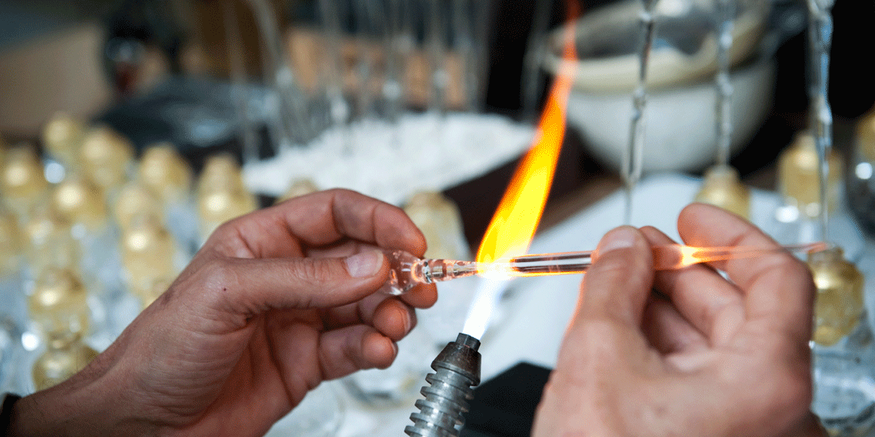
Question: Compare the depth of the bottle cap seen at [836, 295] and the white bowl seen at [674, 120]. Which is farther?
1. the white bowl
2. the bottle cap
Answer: 1. the white bowl

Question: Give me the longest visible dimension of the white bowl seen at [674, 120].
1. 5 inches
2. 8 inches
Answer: 2. 8 inches

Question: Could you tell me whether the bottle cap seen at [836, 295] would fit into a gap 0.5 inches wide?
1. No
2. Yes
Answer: 1. No

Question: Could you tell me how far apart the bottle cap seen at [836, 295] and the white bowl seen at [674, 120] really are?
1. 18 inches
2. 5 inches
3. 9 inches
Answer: 1. 18 inches

